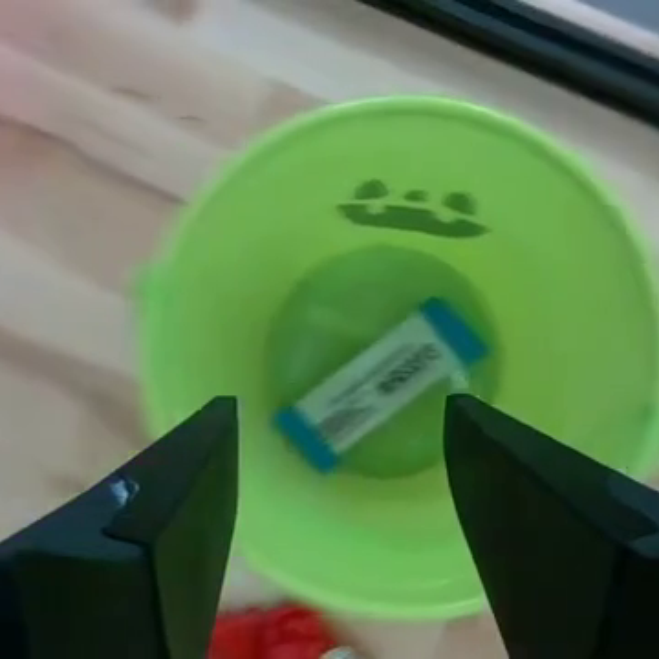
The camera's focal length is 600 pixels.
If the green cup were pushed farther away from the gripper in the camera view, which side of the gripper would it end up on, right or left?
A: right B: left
A: right
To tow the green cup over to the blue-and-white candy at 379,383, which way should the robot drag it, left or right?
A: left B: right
A: left
